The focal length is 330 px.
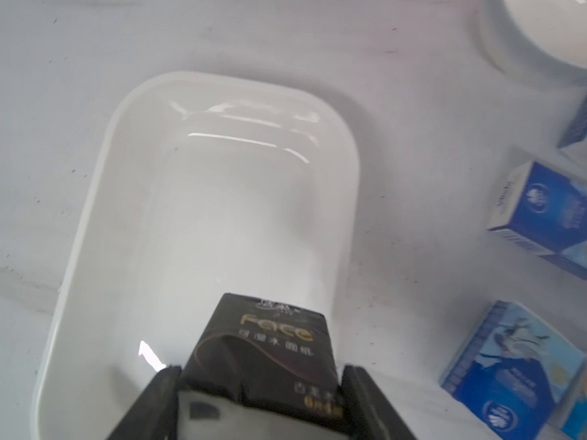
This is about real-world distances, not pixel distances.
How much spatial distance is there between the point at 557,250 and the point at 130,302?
0.313 metres

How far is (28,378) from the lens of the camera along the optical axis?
0.236 meters

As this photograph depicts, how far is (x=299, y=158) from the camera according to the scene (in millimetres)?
268

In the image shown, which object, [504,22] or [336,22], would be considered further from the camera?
[336,22]

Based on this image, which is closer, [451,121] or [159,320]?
[159,320]

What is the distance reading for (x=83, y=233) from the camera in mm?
220

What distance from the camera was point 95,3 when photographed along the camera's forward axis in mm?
278

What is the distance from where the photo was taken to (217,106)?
267 millimetres

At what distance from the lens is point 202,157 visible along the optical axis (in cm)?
26.4

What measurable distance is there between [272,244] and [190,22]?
0.665ft

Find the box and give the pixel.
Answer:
[91,220]

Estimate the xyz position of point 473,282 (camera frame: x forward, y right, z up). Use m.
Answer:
(0.264, 0.135, -0.044)

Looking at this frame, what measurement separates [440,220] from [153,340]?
0.784 feet

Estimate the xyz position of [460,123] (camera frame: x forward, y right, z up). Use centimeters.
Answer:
(28.1, 13.7, 7.6)

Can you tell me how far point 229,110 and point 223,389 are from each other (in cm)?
23.0

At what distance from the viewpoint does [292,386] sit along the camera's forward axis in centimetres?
8.6

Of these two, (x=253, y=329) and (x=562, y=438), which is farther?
(x=562, y=438)

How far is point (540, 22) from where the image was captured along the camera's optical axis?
11.69 inches

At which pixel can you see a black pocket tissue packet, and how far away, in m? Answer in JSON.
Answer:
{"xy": [262, 346], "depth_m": 0.098}
